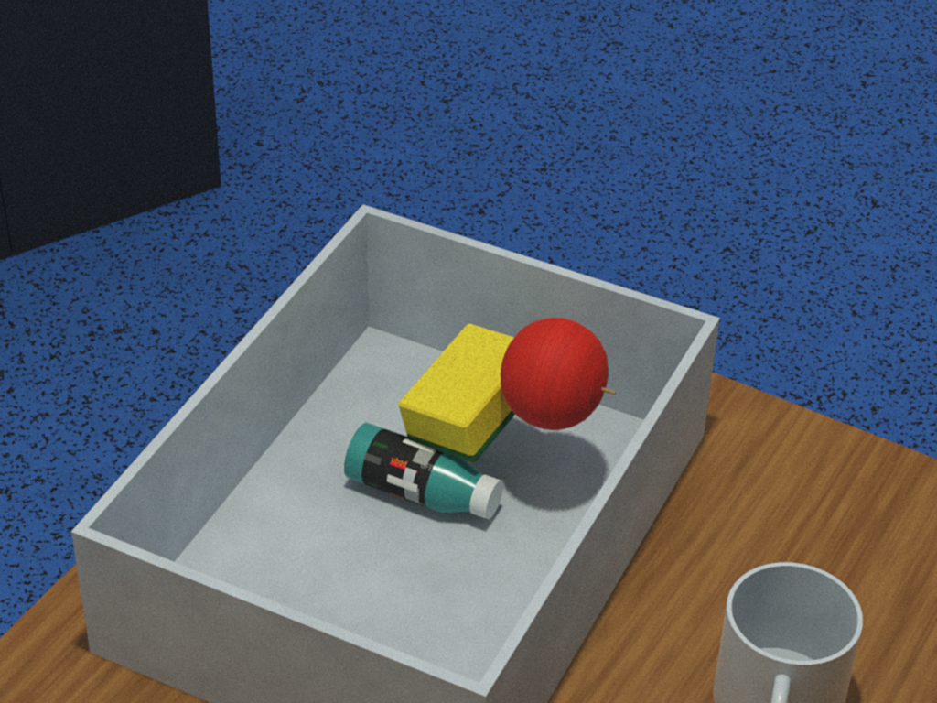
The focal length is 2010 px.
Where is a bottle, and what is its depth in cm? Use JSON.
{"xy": [419, 473], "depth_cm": 146.7}
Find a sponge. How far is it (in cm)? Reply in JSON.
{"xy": [460, 396], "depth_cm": 145.5}
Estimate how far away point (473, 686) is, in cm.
121.8
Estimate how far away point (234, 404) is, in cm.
145.9
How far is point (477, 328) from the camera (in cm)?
150.8
